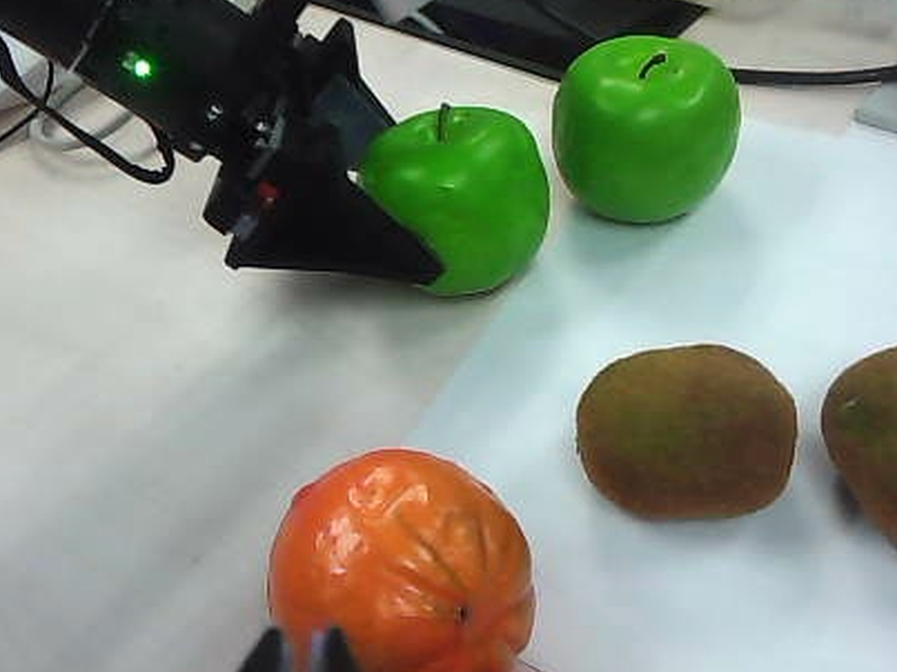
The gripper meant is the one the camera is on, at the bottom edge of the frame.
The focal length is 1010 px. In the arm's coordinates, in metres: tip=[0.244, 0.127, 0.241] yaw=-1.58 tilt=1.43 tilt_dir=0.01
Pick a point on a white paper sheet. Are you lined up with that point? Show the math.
White paper sheet: pixel (717, 254)
Spot straight below the gripper: below the image
Gap right in the image: about 0.115 m
Gap up in the image: about 0.288 m
Image right, in the arm's axes = (cos(yaw), sin(yaw)) = (cos(-1.58), sin(-1.58)) = (-0.009, -1.000)
Image up, in the arm's axes = (-sin(yaw), cos(yaw)) = (1.000, -0.009)
Move = gap right * image right + gap up * image up = 0.115 * (-0.009, -1.000) + 0.288 * (1.000, -0.009) = (0.287, -0.118) m
Goal = tip + move = (0.244, 0.127) + (0.287, -0.118) = (0.531, 0.009) m
Distance to move = sqrt(0.287^2 + (-0.118)^2) = 0.310 m
Lined up (within 0.02 m)? 0.310 >= 0.02, so no
